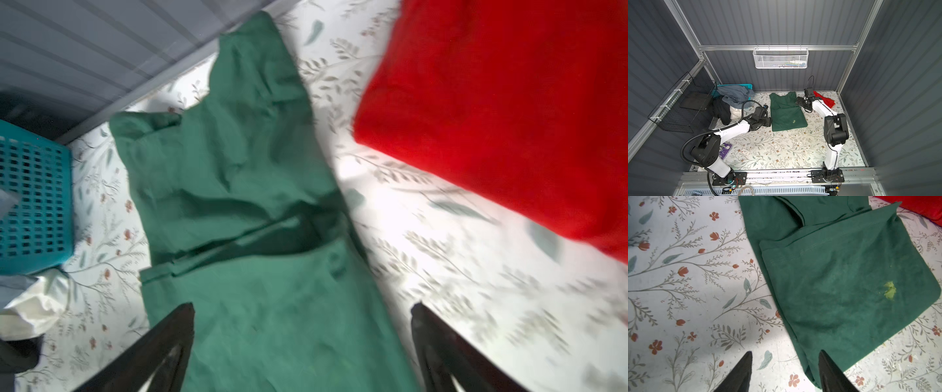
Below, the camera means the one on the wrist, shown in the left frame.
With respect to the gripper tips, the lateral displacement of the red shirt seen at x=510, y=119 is 11.9 cm to the right.
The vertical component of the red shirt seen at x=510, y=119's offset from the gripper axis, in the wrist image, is 6.6 cm up.
